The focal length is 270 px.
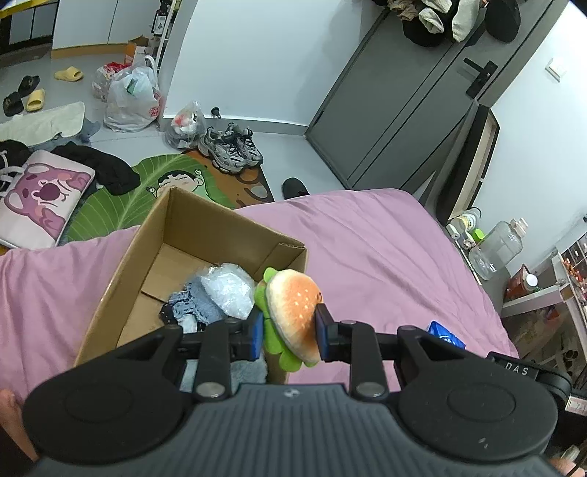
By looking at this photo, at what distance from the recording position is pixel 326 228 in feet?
1.40

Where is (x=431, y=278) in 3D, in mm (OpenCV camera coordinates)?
(274, 65, 482)

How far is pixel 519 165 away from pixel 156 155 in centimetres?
146.2

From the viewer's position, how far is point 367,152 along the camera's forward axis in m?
1.31

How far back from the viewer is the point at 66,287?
8.08 inches

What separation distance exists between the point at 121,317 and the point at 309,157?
1.41m

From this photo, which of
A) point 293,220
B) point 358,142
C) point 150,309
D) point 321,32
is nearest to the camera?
point 150,309

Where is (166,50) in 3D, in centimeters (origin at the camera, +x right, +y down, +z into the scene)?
(-55.8, -87.5, 90.1)

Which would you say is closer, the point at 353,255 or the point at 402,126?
the point at 353,255

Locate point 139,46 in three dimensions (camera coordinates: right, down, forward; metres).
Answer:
(-0.825, -1.082, 1.015)

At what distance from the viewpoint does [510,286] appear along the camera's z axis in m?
0.71

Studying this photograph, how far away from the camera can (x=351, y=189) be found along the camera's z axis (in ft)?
4.69

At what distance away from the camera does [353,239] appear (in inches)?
17.38

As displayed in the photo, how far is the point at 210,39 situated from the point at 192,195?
99.8 cm

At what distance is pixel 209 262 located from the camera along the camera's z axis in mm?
308

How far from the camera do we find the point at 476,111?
0.58m

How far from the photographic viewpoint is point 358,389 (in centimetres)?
6.1

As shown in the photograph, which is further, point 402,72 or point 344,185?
point 344,185

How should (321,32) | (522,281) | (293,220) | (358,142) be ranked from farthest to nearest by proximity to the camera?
(358,142) → (321,32) → (522,281) → (293,220)

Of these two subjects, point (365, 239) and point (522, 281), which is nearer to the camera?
point (365, 239)

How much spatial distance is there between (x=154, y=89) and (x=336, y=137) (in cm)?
99.3

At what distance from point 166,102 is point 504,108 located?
1418 mm

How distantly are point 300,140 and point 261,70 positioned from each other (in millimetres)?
541
